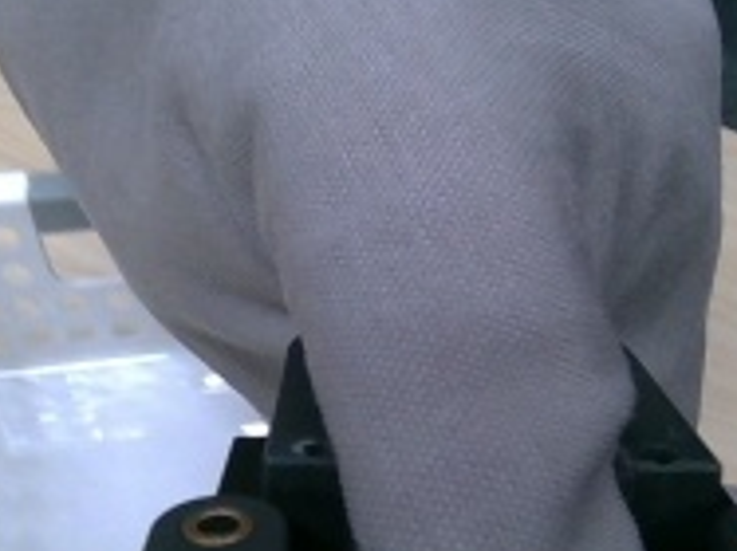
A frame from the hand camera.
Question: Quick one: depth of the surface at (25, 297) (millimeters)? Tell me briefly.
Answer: Close to 259 mm.

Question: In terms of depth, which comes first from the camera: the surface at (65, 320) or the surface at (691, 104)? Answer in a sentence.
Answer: The surface at (691, 104) is nearer the lens.

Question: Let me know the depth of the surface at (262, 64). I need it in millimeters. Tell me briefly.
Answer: Roughly 88 mm from the viewpoint.

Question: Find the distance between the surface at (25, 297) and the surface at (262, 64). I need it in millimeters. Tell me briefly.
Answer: approx 197 mm

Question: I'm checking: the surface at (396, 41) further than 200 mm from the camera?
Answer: no

